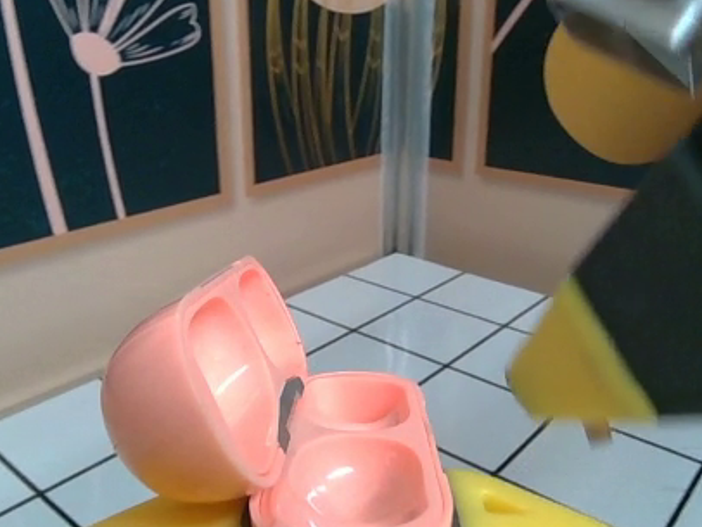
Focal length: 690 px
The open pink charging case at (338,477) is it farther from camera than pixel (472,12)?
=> no
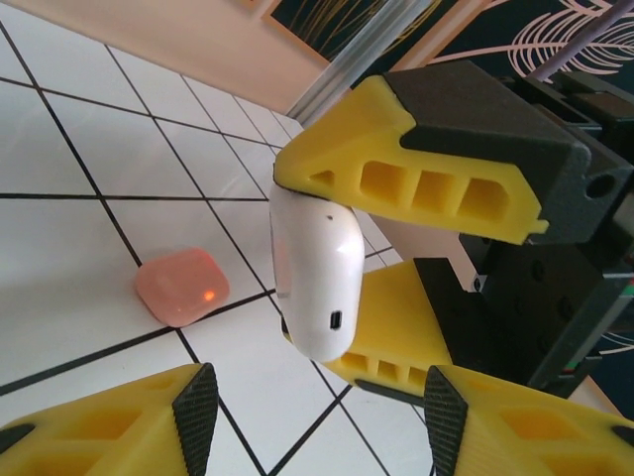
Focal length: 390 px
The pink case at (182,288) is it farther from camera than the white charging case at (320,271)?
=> yes
